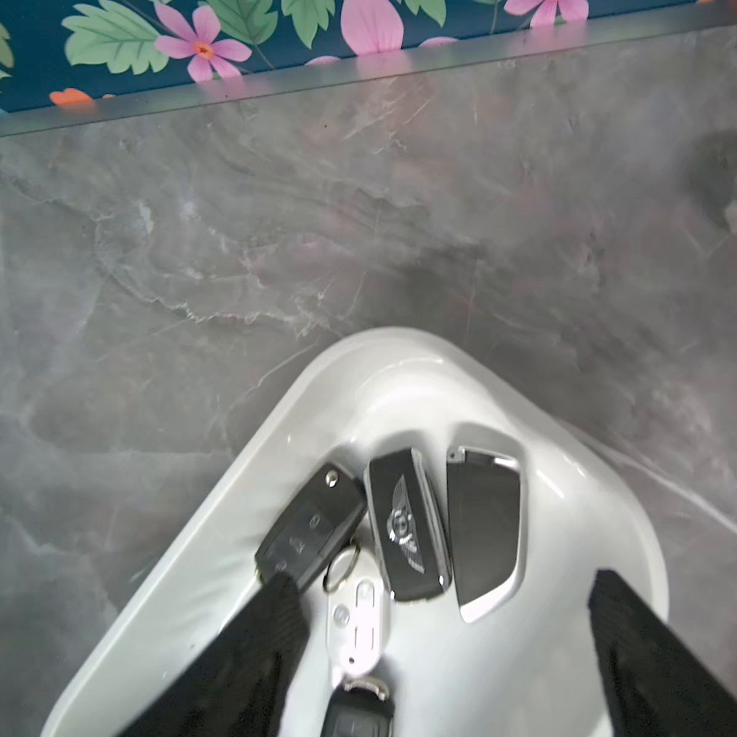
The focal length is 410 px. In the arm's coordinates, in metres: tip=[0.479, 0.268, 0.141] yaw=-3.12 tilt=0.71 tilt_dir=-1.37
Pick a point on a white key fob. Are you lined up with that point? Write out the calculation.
White key fob: pixel (359, 618)
Where the gripper would land if lowered straight down: (463, 529)
Offset right in the image: about -0.053 m
Offset up in the image: about -0.042 m
Image right, in the arm's axes = (cos(yaw), sin(yaw)) = (cos(-3.12), sin(-3.12)) = (-1.000, -0.022)
Image up, in the arm's axes = (-sin(yaw), cos(yaw)) = (0.022, -1.000)
Move = offset right * image right + offset up * image up = -0.053 * (-1.000, -0.022) + (-0.042) * (0.022, -1.000) = (0.052, 0.043) m
Target = tip + move = (0.479, 0.268) + (0.052, 0.043) = (0.531, 0.311) m
Length of the move = sqrt(0.052^2 + 0.043^2) = 0.067 m
Lined up (within 0.02 m)? 0.067 >= 0.02, so no
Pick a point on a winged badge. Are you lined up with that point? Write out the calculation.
Winged badge: pixel (405, 523)
Where the gripper would land if lowered straight down: (463, 529)
Offset right in the image: about -0.027 m
Offset up in the image: about 0.003 m
Image right, in the arm's axes = (cos(yaw), sin(yaw)) = (cos(-3.12), sin(-3.12)) = (-1.000, -0.022)
Image up, in the arm's axes = (-sin(yaw), cos(yaw)) = (0.022, -1.000)
Move = offset right * image right + offset up * image up = -0.027 * (-1.000, -0.022) + 0.003 * (0.022, -1.000) = (0.027, -0.002) m
Target = tip + move = (0.479, 0.268) + (0.027, -0.002) = (0.506, 0.266) m
Length of the move = sqrt(0.027^2 + (-0.002)^2) = 0.027 m
Lined up (within 0.02 m)? 0.027 >= 0.02, so no
